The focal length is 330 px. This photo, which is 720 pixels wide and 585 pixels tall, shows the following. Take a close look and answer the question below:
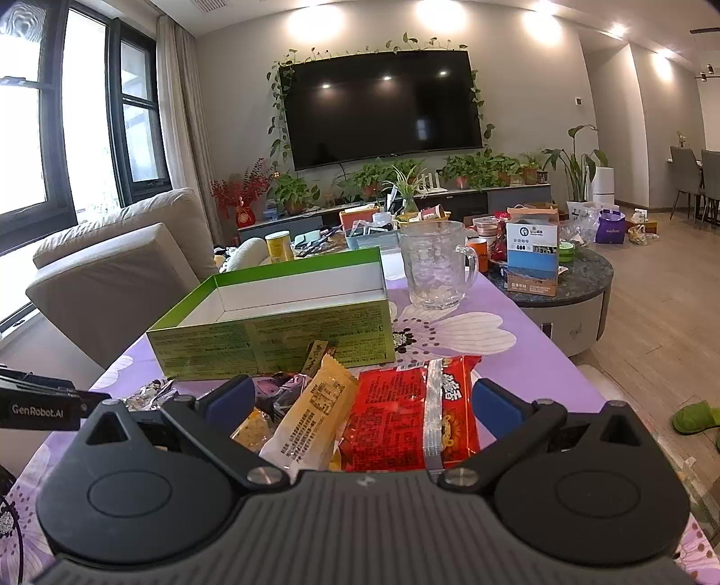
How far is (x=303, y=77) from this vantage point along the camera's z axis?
7.234 feet

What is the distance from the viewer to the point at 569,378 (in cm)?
24.9

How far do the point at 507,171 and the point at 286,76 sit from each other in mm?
1962

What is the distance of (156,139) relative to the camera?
1962mm

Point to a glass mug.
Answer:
[434,266]

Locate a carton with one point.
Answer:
[531,257]

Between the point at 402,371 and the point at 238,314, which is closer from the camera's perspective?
the point at 402,371

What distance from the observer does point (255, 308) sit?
0.521 m

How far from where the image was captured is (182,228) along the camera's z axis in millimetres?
712

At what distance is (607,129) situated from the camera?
2729 millimetres

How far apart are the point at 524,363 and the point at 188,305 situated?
42.2 centimetres

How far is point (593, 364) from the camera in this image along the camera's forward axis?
0.976m

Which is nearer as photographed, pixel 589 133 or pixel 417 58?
pixel 417 58

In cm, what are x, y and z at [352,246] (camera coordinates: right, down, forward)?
(-3.9, -17.6, 112.1)

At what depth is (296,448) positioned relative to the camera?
0.638ft

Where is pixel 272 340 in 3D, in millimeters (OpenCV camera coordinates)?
(-89, 41, 320)

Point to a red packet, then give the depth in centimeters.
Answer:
(405, 414), 17.8 centimeters

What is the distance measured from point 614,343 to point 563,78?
2833mm

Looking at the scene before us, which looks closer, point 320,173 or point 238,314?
point 238,314

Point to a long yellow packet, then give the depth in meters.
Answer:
(311, 414), 0.219 meters

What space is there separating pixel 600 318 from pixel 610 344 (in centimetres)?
35.3
